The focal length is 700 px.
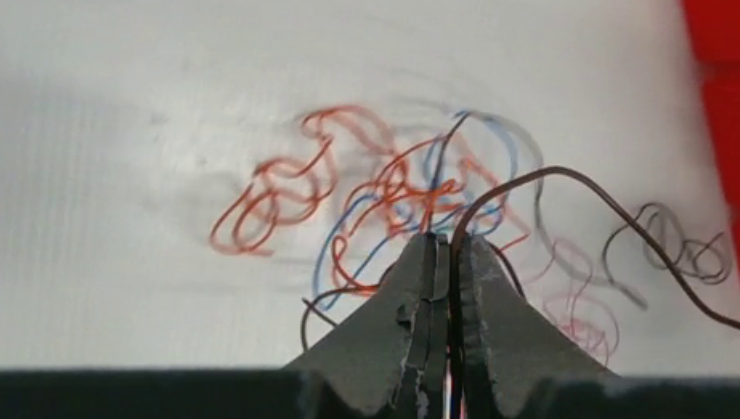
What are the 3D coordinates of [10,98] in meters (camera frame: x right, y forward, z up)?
(-0.146, 0.303, 0.046)

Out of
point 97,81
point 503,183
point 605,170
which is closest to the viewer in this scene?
point 97,81

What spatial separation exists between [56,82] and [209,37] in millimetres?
66

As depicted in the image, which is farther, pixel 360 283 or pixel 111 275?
pixel 360 283

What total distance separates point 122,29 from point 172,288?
0.392 ft

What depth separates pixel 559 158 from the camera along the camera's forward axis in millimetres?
434

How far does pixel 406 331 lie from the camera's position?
91 millimetres

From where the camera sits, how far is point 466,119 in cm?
39.8

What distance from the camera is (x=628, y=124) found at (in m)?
0.456

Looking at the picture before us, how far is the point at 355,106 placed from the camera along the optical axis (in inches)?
14.48

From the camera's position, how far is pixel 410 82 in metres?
0.379

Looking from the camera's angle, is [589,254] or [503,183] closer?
[503,183]

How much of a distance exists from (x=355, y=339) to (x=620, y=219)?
1.364 ft

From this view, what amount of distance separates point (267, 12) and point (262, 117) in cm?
5.1

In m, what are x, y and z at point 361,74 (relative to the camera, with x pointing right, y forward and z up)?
(-0.003, 0.367, 0.071)

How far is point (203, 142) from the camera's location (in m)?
0.338

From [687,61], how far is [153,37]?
1.179 ft

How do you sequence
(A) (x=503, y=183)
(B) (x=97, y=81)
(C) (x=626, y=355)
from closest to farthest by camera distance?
(B) (x=97, y=81), (A) (x=503, y=183), (C) (x=626, y=355)

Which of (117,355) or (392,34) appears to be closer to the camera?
(117,355)

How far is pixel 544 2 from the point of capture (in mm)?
410

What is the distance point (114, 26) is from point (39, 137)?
0.056 metres

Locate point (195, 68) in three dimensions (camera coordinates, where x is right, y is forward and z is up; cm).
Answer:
(-7.9, 33.1, 6.5)

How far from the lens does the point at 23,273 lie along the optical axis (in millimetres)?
316
